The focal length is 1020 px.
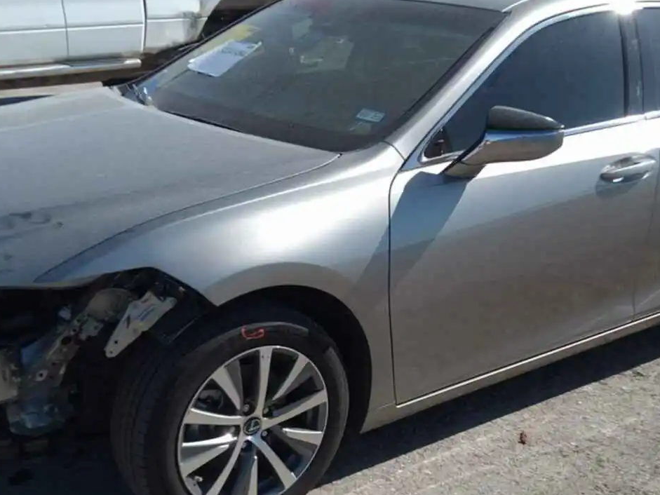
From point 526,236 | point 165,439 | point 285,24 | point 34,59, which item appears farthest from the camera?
point 34,59

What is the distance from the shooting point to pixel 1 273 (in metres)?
2.81

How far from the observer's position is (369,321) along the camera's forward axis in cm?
334

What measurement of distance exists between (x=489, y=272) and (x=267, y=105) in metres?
1.07

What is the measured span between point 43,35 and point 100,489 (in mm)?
5577

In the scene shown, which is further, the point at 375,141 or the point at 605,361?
the point at 605,361

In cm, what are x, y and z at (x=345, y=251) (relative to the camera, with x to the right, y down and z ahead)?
(5, 1, 323)

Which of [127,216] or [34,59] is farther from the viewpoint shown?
[34,59]

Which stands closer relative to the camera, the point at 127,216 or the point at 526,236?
the point at 127,216

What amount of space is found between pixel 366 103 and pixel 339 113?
105 mm

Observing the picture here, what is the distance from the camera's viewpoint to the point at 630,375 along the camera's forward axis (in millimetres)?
4597

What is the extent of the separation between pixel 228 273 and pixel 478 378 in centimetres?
124

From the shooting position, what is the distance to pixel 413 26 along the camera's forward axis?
13.3 ft

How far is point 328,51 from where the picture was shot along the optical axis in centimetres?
412

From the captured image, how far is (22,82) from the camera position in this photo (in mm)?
8322

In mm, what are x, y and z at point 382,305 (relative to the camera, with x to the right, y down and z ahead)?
(173, 191, 3347)

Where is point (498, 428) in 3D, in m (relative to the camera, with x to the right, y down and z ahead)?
(0.67, 0.72, 4.04)

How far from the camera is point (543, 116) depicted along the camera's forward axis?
3.81m

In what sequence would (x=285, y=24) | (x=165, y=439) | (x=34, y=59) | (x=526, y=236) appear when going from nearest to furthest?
(x=165, y=439), (x=526, y=236), (x=285, y=24), (x=34, y=59)

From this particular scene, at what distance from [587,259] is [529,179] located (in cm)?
47

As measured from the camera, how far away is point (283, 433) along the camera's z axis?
128 inches

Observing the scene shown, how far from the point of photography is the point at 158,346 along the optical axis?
9.74ft

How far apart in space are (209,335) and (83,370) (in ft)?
1.35
